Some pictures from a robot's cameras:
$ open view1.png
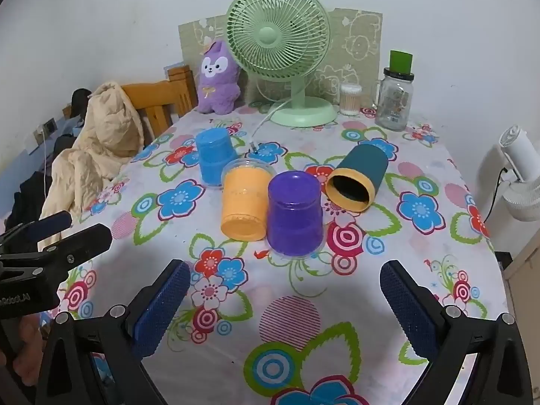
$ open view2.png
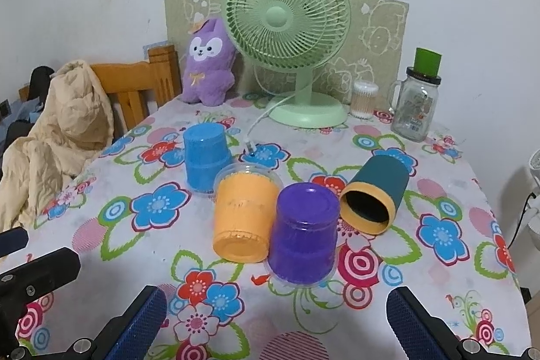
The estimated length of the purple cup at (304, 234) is 9.5 cm.
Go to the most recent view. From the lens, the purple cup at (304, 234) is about 21.1 cm away.
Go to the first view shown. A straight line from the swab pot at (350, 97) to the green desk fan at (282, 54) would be 23.0 cm long.
